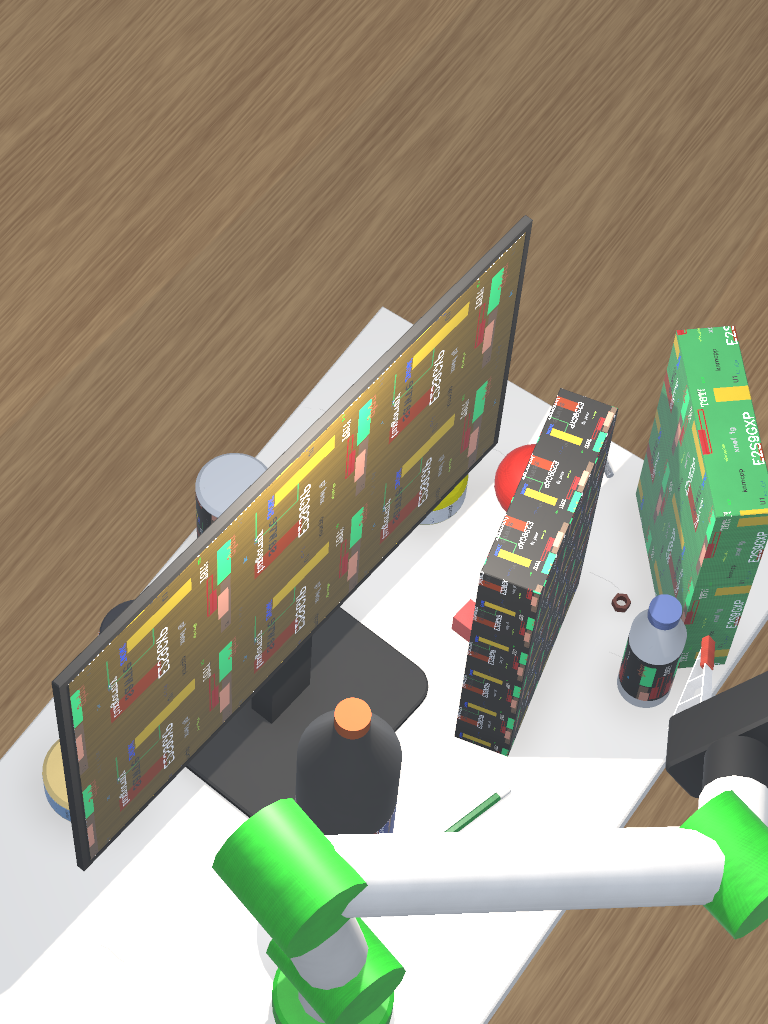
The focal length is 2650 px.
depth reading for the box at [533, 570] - 221 cm
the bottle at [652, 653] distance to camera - 242 cm
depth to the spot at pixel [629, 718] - 251 cm
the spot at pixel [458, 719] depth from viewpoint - 245 cm
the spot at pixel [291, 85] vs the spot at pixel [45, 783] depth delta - 133 cm
